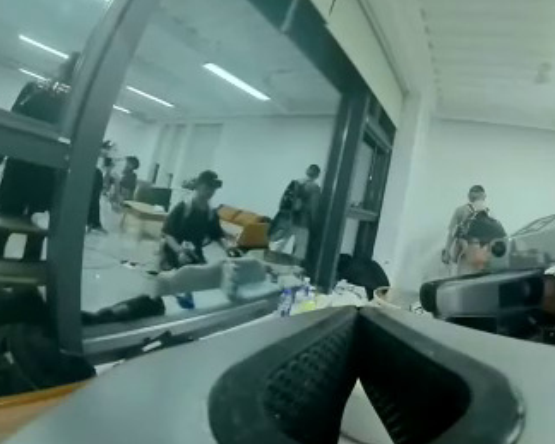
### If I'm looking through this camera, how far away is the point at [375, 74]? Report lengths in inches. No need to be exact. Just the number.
72

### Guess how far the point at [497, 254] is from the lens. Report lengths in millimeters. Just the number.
204

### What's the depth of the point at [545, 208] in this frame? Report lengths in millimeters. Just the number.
2165

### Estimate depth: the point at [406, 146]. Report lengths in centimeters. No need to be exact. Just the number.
253

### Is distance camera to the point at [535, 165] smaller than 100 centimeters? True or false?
false

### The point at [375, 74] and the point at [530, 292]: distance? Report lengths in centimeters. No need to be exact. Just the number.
222

